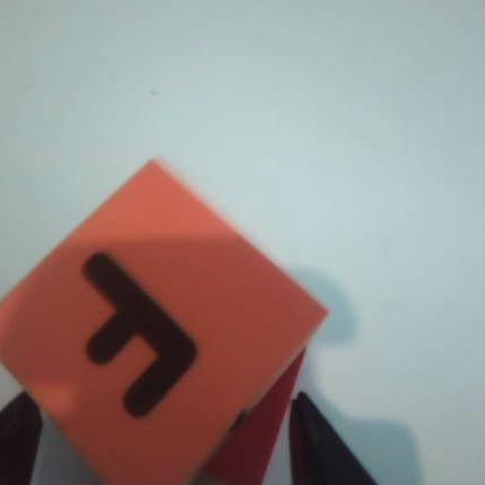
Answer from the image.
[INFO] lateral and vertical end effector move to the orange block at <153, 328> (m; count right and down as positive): [-0.003, -0.011]
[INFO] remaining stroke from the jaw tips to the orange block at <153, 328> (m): 0.010
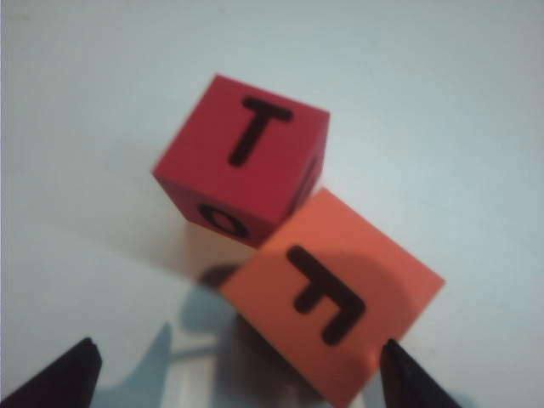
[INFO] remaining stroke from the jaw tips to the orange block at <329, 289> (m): 0.028
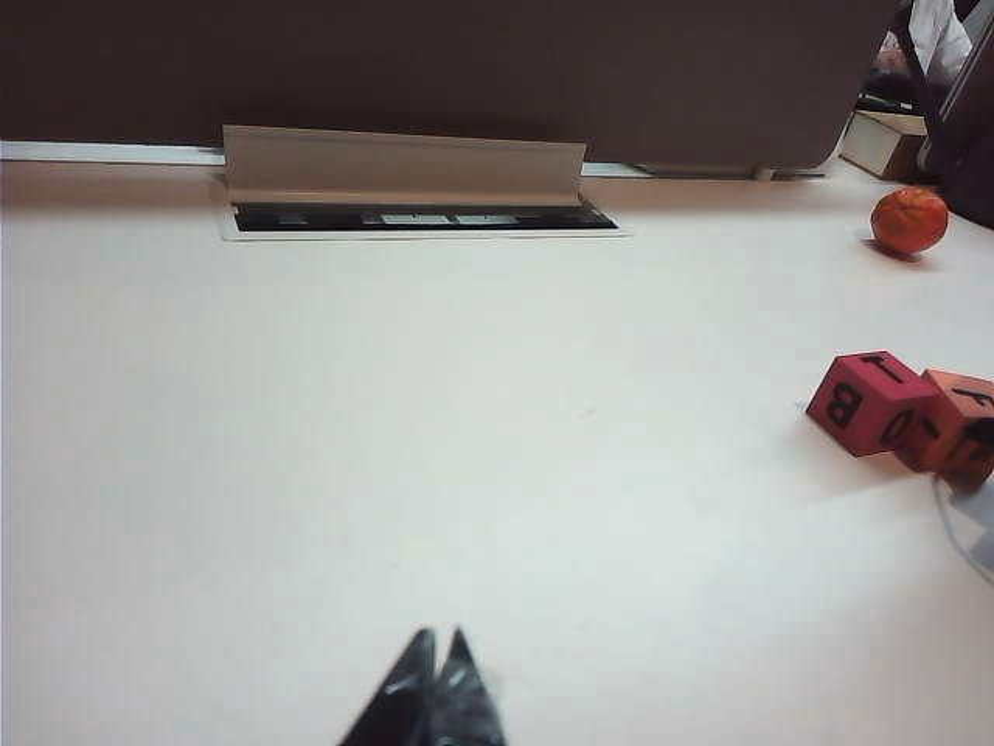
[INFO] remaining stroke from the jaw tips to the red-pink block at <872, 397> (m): 0.339
